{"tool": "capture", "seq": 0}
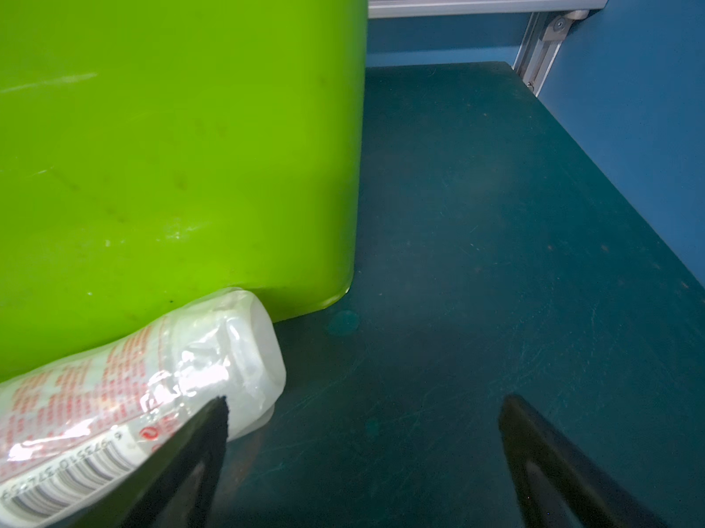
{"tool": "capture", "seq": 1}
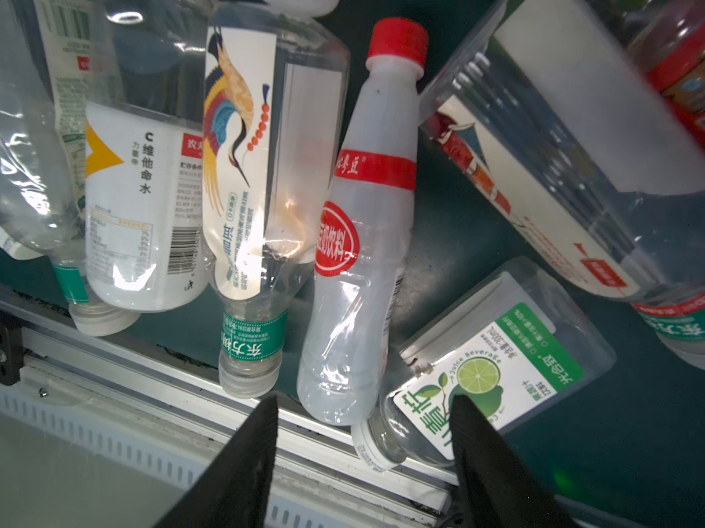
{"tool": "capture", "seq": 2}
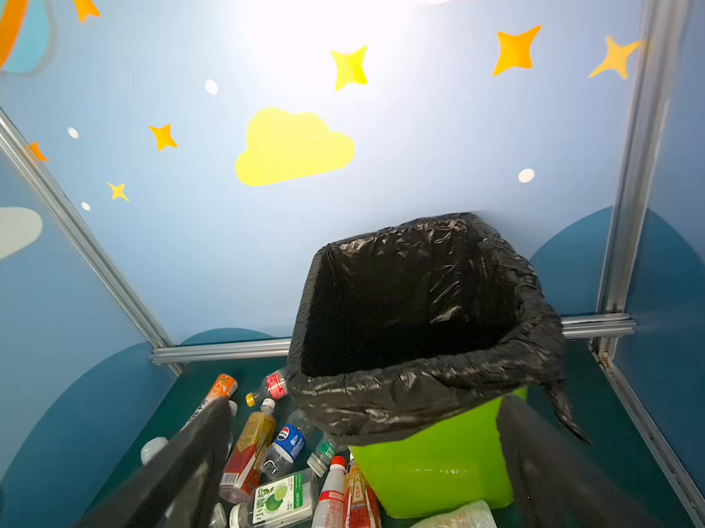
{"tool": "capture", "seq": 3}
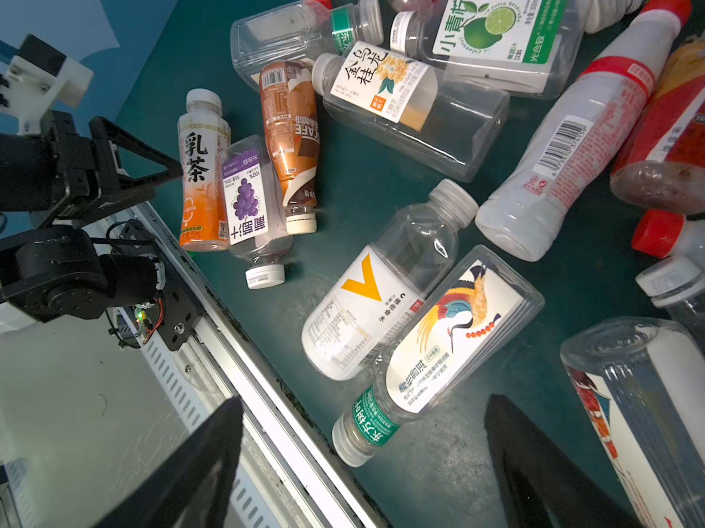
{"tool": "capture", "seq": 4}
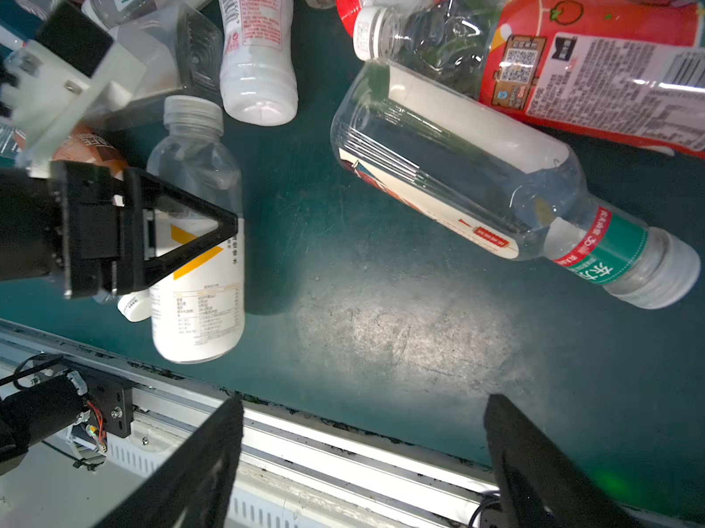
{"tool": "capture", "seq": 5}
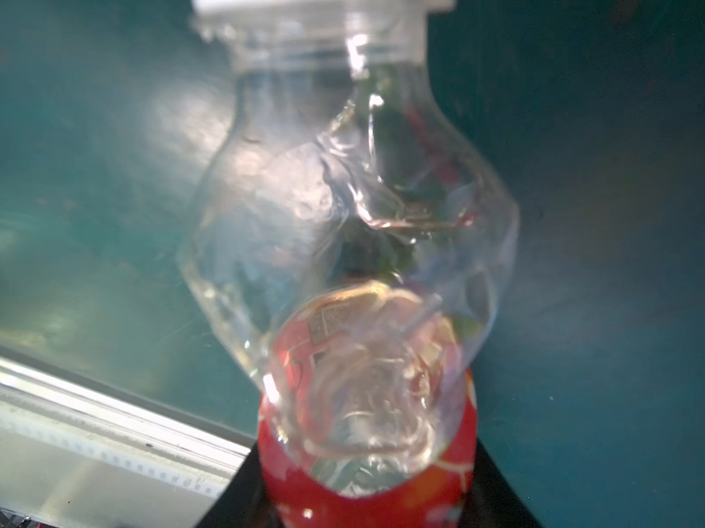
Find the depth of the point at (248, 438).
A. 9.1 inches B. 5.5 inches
A
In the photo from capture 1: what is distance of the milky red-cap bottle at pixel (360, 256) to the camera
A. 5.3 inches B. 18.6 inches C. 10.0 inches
A
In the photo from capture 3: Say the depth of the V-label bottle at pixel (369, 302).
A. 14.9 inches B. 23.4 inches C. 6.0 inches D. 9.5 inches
D
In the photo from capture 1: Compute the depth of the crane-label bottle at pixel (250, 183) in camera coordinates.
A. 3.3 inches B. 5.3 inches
B
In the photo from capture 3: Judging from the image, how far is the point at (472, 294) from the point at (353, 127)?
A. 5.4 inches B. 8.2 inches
B
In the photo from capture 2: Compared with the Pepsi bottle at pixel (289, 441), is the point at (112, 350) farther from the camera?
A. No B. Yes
B
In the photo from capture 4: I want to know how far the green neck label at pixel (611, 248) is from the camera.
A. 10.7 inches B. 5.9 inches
B
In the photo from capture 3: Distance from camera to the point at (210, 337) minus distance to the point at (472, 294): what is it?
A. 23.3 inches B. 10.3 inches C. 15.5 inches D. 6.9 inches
D
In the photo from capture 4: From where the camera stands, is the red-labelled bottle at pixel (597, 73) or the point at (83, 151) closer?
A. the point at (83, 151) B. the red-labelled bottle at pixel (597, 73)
B
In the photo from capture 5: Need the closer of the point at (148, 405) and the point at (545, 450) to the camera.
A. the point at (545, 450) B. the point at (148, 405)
A
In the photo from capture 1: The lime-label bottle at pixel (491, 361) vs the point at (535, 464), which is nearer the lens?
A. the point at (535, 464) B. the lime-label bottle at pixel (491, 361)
B
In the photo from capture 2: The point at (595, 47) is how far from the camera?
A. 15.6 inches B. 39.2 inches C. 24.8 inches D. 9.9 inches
A
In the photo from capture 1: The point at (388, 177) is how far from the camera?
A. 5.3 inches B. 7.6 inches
A
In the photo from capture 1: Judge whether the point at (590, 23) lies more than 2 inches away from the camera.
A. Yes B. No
A
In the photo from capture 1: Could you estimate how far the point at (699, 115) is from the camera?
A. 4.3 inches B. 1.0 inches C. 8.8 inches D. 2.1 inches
A
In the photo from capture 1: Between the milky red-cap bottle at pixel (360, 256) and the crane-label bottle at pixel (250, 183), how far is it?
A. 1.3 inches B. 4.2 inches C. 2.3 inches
C
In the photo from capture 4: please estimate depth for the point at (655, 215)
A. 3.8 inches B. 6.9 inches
B
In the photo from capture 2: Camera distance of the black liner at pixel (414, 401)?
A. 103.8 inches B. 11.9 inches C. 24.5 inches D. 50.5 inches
B
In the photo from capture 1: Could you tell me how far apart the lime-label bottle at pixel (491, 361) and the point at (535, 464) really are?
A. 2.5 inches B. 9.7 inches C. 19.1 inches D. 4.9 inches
D
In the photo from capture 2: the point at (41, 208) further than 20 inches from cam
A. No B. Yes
B
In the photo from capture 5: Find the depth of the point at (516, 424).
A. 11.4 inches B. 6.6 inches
B
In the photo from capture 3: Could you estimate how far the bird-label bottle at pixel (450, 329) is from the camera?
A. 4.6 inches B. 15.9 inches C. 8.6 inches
C
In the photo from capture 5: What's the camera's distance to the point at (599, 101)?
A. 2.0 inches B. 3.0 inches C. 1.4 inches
B
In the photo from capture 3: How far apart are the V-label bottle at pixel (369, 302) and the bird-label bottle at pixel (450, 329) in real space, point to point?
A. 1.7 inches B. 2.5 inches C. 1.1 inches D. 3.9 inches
B
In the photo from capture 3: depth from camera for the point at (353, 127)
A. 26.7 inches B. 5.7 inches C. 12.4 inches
C
